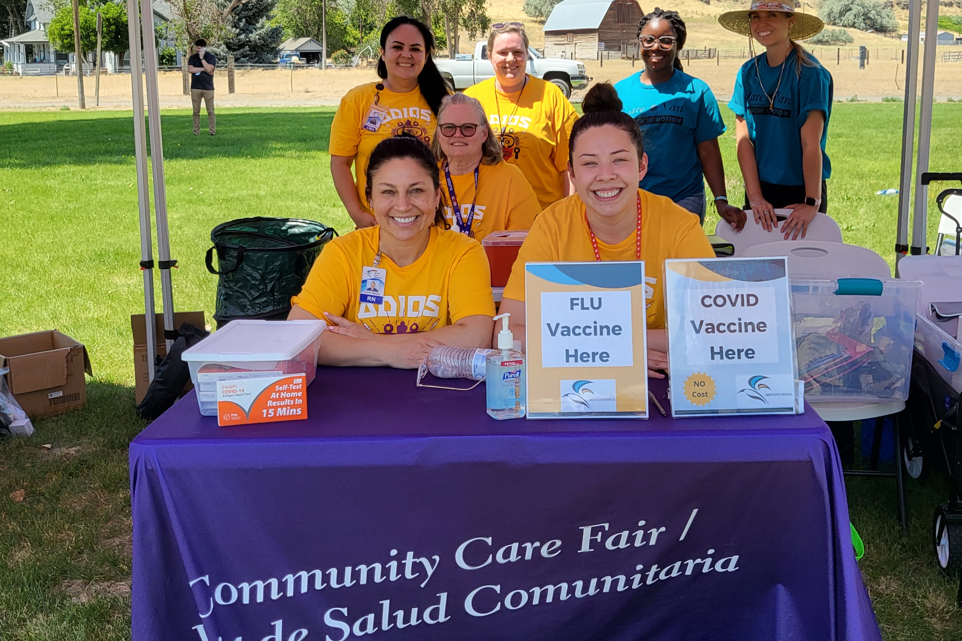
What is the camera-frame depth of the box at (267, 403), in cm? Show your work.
Edge pixels: (217, 403), (306, 395)
Physical size across the line of sight ~ 16.2 cm
Size in pixels = sqrt((306 - 217)**2 + (403 - 395)**2) = 89 px
Focal length ~ 1110 px
Depth = focal length * physical size / size in pixels = 1110 * 16.2 / 89 = 202.0 cm
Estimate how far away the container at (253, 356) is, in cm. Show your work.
Edge pixels: (190, 377), (324, 328)
Physical size across the line of sight ~ 27.6 cm
Size in pixels = sqrt((324 - 190)**2 + (377 - 328)**2) = 143 px
Depth = focal length * physical size / size in pixels = 1110 * 27.6 / 143 = 214.2 cm
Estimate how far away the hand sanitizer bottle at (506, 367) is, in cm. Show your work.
Edge pixels: (503, 314), (507, 419)
Physical size across the line of sight ~ 19.0 cm
Size in pixels = sqrt((507 - 503)**2 + (419 - 314)**2) = 105 px
Depth = focal length * physical size / size in pixels = 1110 * 19.0 / 105 = 200.9 cm
